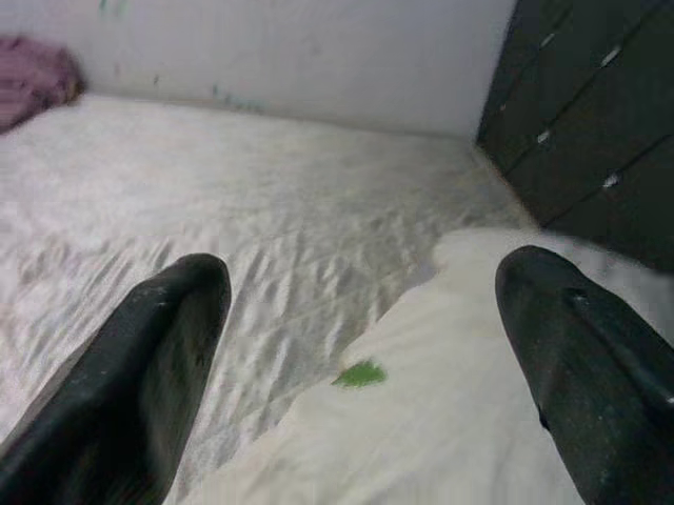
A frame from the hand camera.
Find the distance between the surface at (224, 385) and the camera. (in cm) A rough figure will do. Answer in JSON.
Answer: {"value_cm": 49}
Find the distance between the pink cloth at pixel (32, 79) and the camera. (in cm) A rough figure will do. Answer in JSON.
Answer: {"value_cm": 114}
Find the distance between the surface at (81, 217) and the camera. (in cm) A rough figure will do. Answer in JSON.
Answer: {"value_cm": 75}
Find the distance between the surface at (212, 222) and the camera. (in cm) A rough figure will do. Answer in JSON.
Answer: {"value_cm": 78}
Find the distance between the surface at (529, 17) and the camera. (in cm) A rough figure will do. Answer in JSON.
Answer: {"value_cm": 103}
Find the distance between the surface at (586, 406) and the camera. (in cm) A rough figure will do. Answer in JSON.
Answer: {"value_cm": 7}
